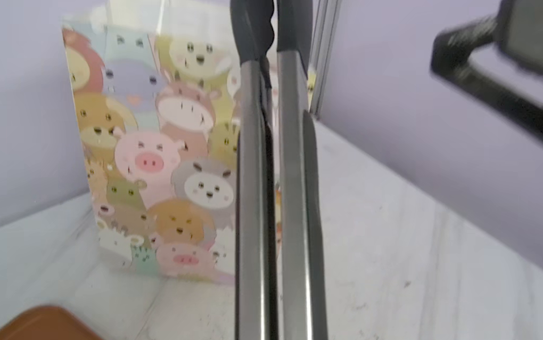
If I'm looking through this camera, how far away is the spot at pixel (14, 327)?
Estimated at 377 millimetres.
Tell me how far into the scene the spot at pixel (36, 149) sits, measured from the camera.
The depth is 502 millimetres.
How far is it from the spot at pixel (164, 142) over to the spot at pixel (107, 100)?
58 millimetres
So how far away from us is the spot at pixel (139, 104) in this picture?
Somewhere near 336 millimetres.
From where the camera stands, is the spot at pixel (330, 87) or the spot at pixel (319, 248) closer?
The closer one is the spot at pixel (319, 248).
